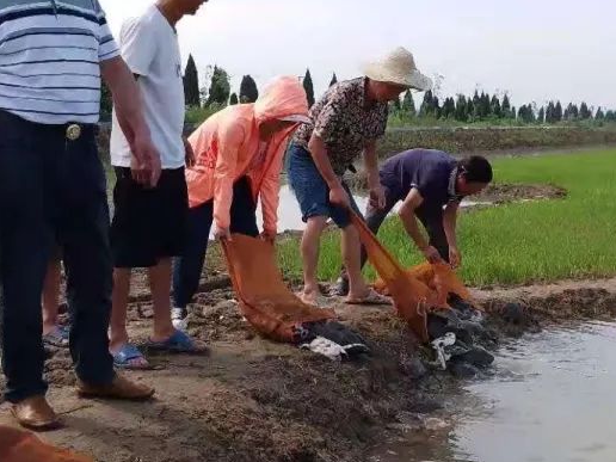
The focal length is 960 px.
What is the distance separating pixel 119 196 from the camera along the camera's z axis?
3.82 m

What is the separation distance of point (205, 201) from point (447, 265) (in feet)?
5.59

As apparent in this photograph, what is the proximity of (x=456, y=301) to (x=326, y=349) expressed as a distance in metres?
1.50

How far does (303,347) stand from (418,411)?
2.07 feet

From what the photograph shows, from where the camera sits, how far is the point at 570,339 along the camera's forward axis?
5.90 m

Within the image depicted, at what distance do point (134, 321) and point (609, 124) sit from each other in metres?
60.7

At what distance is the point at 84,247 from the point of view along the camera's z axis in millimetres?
3154

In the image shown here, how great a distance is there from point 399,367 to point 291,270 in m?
2.30

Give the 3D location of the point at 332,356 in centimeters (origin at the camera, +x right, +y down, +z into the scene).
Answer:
(12, 59, 449)

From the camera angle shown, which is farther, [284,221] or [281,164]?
[284,221]

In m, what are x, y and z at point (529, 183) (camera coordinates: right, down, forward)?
(4.13, -0.89, 17.76)

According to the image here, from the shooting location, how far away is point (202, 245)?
4661 mm

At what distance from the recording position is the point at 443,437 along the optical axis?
412 cm

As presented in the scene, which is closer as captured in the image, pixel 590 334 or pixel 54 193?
pixel 54 193

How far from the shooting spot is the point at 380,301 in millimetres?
5746

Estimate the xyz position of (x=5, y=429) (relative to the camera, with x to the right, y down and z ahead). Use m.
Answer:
(-0.77, 0.51, 2.47)

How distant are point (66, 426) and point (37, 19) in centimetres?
126

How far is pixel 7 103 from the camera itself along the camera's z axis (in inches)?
116

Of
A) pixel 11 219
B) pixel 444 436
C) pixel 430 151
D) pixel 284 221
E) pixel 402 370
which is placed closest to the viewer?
pixel 11 219

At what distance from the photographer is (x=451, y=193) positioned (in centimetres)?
576

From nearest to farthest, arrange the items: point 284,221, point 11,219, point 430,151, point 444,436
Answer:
1. point 11,219
2. point 444,436
3. point 430,151
4. point 284,221

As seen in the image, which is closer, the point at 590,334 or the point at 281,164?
the point at 281,164

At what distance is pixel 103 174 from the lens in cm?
323
